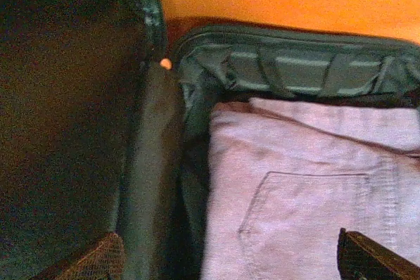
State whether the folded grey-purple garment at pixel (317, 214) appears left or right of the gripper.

My answer: right.

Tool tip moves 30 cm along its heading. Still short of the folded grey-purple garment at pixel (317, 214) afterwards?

no

